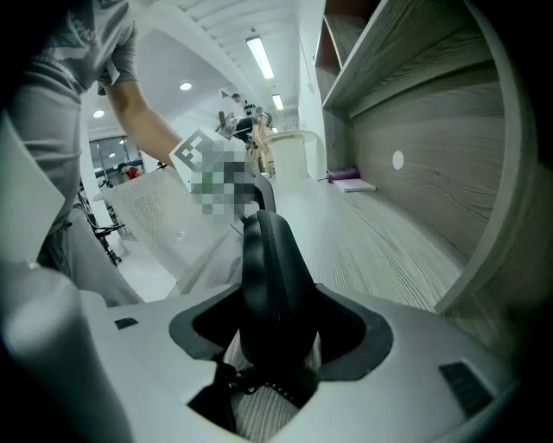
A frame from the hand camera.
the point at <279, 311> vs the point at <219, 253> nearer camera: The point at <279, 311>.
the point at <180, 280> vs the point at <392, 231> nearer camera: The point at <180, 280>.
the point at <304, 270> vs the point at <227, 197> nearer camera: The point at <304, 270>.
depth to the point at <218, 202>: 7.7 inches.
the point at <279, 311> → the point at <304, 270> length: 1.6 inches.
